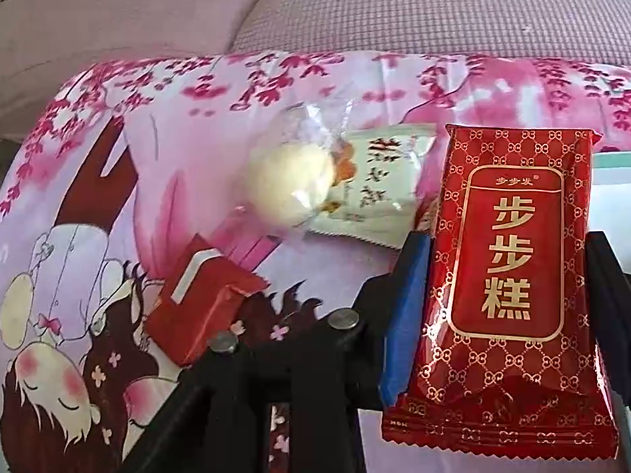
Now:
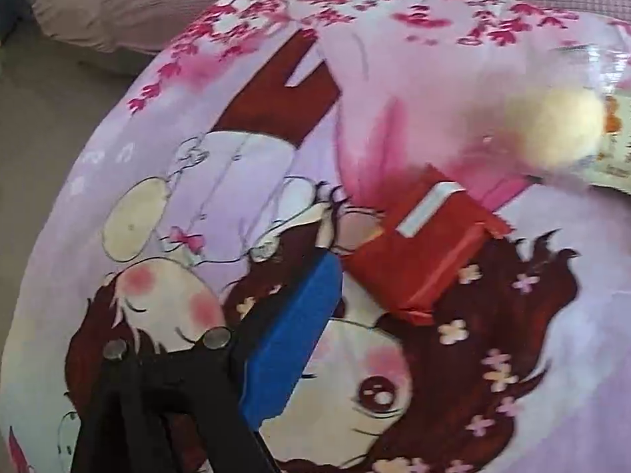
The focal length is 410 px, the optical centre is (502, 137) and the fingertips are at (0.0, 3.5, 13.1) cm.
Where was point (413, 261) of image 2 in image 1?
[183, 324]
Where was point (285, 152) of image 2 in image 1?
[101, 238]
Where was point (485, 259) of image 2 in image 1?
[245, 315]
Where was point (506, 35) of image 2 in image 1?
[271, 93]
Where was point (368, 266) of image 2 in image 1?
[156, 331]
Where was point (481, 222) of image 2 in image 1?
[230, 283]
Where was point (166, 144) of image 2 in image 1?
[27, 242]
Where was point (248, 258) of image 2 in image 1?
[90, 333]
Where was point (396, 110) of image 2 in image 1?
[178, 186]
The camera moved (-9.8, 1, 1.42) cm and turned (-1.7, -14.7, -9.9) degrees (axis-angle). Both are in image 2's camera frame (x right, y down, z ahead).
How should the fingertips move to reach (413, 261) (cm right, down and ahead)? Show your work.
In image 1: (183, 324)
Lens distortion: too large to triangulate
Depth ≈ 17.7 cm
Right of the camera ≈ -4.0 cm
Down from the camera ≈ 5.6 cm
From the fingertips = (right, down, depth) − fingertips = (-4.0, 5.6, 17.7) − (0.0, 3.5, 13.1) = (-4.0, 2.1, 4.6) cm
Would the fingertips close on that exact spot? no
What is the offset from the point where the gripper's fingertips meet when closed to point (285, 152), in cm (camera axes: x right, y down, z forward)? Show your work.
In image 1: (101, 238)
Lens distortion: too large to triangulate
Depth ≈ 22.3 cm
Right of the camera ≈ -13.1 cm
Down from the camera ≈ 0.9 cm
From the fingertips = (right, down, depth) − fingertips = (-13.1, 0.9, 22.3) − (0.0, 3.5, 13.1) = (-13.1, -2.6, 9.2) cm
Would the fingertips close on that exact spot? no
